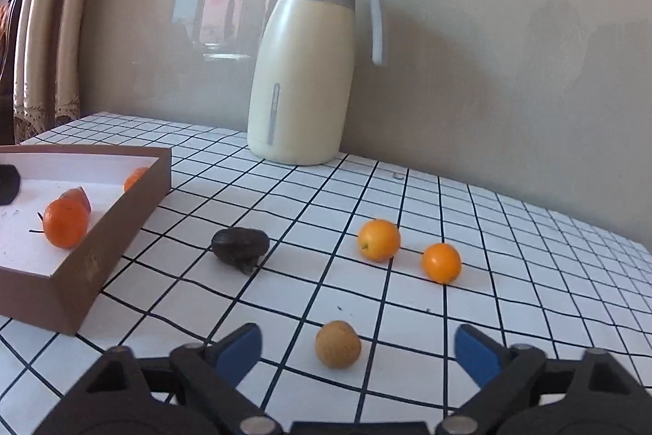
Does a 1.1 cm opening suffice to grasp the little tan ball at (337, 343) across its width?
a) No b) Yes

a

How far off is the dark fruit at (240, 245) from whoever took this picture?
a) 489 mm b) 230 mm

b

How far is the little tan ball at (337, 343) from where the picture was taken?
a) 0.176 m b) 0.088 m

a

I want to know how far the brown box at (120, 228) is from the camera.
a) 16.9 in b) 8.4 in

b

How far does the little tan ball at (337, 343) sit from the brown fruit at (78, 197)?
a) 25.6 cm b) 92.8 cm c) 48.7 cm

a

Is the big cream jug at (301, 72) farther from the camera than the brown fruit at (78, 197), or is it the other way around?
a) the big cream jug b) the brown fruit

a

